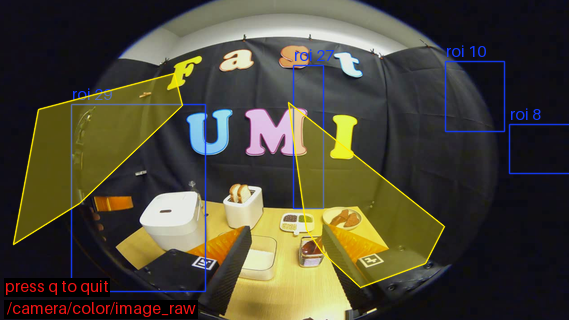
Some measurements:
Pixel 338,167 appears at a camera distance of 85.6 centimetres.
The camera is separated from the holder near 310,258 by 32.3 centimetres.
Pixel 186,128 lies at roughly 75.7 centimetres from the camera.
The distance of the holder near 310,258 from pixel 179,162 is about 95.4 centimetres.
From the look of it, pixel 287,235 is 52.8 centimetres from the camera.
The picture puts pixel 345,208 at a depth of 69.4 centimetres.
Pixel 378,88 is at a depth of 78.0 centimetres.
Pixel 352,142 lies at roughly 83.6 centimetres from the camera.
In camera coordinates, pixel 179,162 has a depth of 77.0 centimetres.
